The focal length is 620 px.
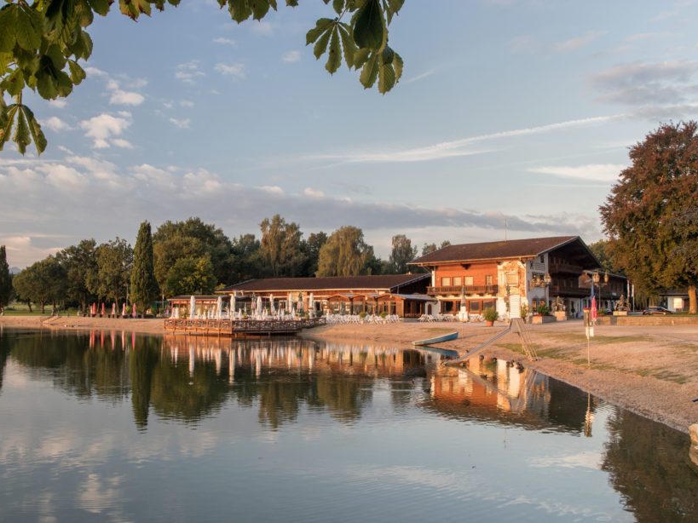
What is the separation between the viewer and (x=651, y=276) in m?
40.6

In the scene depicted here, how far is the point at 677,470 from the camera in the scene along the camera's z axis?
33.9 ft

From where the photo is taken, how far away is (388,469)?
11049 millimetres

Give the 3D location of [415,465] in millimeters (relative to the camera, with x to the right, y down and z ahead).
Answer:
(1215, 3733, 11301)

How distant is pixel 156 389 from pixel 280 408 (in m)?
6.00

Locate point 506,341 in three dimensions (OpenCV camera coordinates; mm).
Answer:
(8714, 4409, 34187)

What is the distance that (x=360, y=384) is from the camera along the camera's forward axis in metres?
21.0

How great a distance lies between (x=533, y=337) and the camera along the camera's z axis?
106 ft

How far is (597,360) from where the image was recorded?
77.0ft

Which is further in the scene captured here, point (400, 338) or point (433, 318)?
point (433, 318)

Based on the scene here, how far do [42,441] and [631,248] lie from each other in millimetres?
38625

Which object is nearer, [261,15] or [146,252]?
[261,15]

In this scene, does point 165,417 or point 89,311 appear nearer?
point 165,417

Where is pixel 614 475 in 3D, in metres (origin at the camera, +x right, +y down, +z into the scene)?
(4.49, 3.62, 10.45)

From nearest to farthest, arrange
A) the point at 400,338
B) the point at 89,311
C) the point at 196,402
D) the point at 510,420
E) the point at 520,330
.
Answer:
the point at 510,420, the point at 196,402, the point at 520,330, the point at 400,338, the point at 89,311

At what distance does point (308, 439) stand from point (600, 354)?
50.6ft

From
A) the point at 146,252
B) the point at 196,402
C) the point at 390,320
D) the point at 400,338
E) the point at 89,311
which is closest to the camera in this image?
the point at 196,402

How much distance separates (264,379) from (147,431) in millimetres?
8451

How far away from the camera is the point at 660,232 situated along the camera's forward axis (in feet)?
129

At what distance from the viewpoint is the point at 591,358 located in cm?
2392

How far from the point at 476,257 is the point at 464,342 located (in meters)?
20.6

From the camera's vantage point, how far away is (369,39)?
2.31 m

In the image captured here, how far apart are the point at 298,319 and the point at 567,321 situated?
67.8ft
